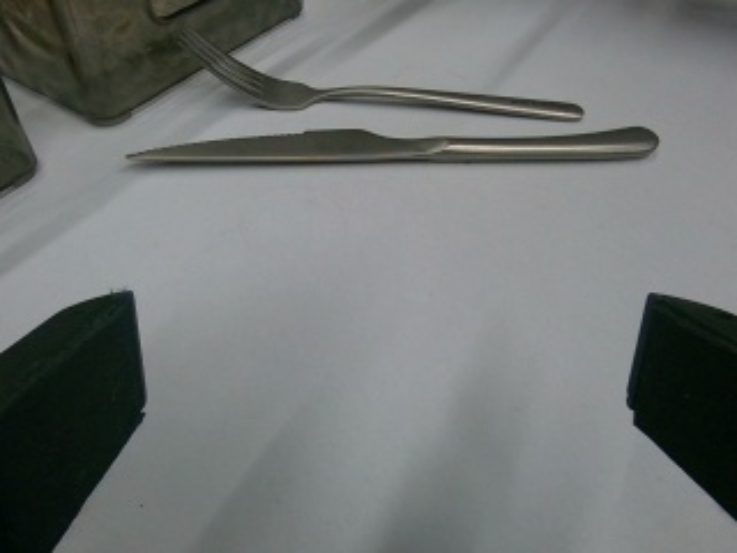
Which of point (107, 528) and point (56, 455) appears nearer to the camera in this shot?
point (56, 455)

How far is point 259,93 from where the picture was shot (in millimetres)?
228

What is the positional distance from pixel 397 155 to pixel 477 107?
0.061 metres

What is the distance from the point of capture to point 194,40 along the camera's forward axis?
0.727 feet

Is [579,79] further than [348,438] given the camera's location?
Yes

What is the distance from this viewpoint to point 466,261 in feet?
0.611

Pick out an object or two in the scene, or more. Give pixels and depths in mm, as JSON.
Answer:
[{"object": "knife", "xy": [401, 148], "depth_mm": 216}]

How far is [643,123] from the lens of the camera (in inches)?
10.29

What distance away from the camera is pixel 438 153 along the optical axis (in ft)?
0.710

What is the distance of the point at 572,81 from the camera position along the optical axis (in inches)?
10.98

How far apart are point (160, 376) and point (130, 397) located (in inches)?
2.62

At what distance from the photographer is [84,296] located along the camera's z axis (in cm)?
15.4

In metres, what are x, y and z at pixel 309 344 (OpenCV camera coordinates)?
(-0.019, 0.021, 0.156)

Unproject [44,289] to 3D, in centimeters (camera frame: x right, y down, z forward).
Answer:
(-10.3, 0.4, 15.3)

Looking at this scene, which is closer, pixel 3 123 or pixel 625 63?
pixel 3 123

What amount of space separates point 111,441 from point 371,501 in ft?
0.249

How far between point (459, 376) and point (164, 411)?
3.45 inches

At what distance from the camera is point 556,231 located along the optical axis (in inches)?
7.99
